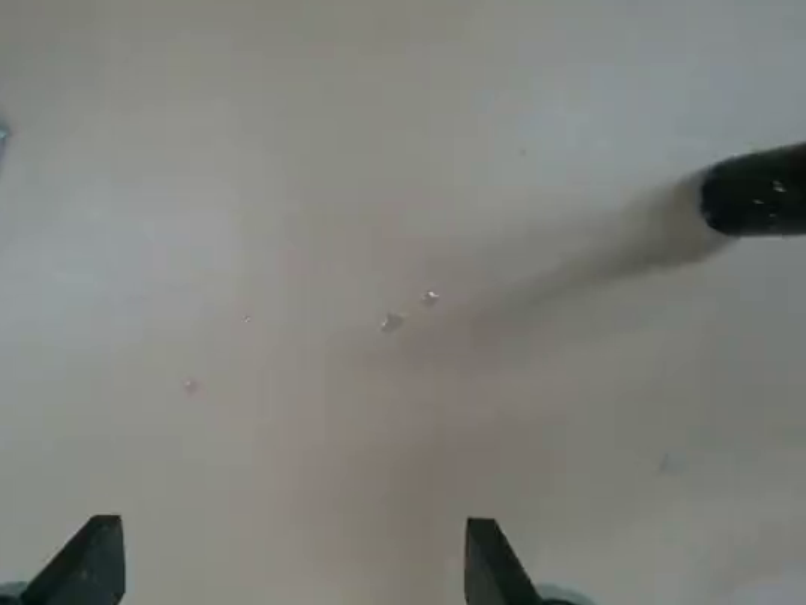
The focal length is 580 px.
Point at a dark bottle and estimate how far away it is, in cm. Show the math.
Pixel: (754, 193)
Opposite edges: (752, 154), (755, 234)
Size in pixels = √((755 - 752)² + (234 - 154)²) = 80 px
Physical size ≈ 7.8 cm
Distance = focal length × physical size / size in pixels = 580 × 7.8 / 80 = 56.5 cm
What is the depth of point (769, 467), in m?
0.678
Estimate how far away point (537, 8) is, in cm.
58.7
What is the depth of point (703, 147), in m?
0.618
